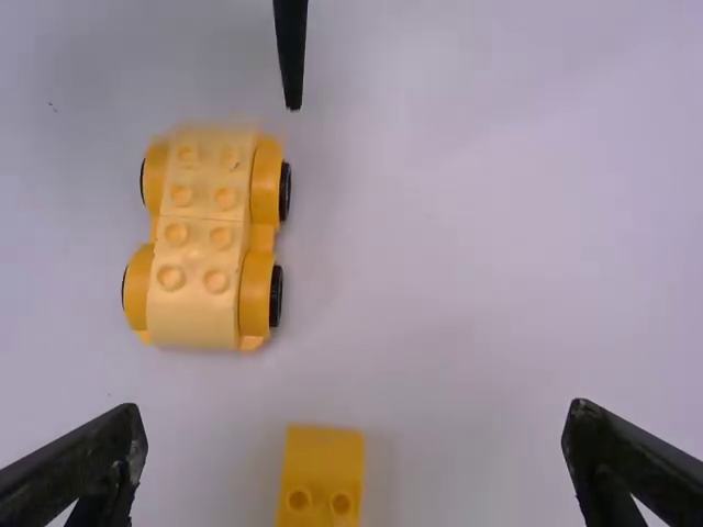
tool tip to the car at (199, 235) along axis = 8 centimeters
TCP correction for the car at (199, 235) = 6 centimeters left, then 1 centimeter up
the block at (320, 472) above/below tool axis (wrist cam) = 7 centimeters down
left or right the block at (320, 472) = left
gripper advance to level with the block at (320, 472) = 4 centimeters
